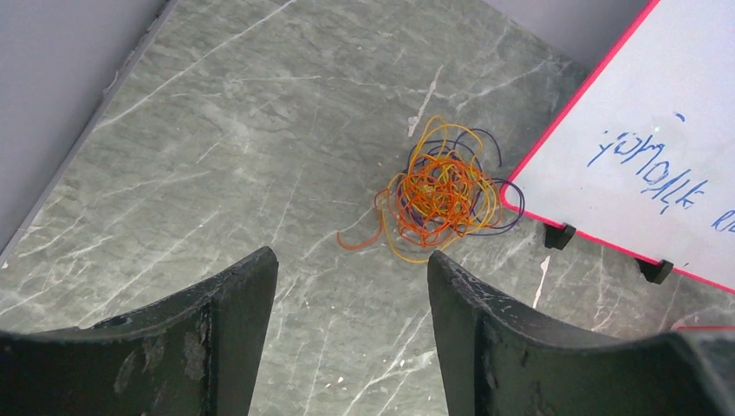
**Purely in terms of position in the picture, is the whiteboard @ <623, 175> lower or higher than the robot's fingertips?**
higher

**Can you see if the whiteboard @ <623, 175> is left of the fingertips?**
no

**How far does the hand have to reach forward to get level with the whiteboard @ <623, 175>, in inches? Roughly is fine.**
8

